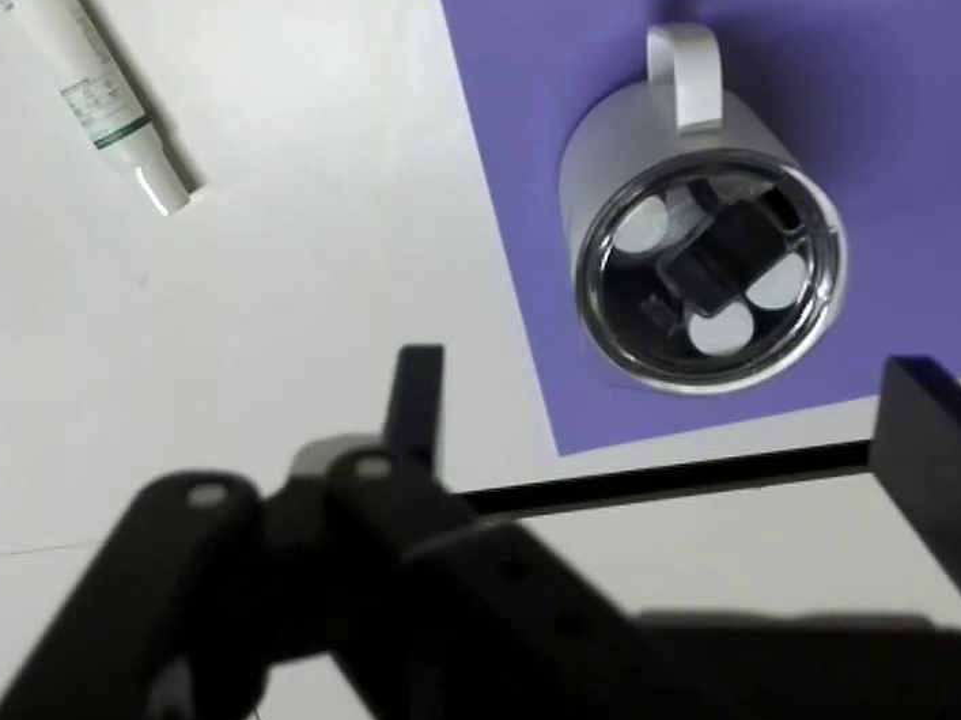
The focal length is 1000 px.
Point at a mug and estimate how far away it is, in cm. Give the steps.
Location: (704, 235)
Opposite edges: (577, 299), (786, 151)
Apparent span = sqrt((786 - 577)^2 + (299 - 151)^2) = 256 px
Real span: about 7.8 cm
Depth = focal length * real span / apparent span = 1000 * 7.8 / 256 = 30.5 cm
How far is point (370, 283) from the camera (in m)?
0.426
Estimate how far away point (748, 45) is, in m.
0.377
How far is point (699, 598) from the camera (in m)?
0.498
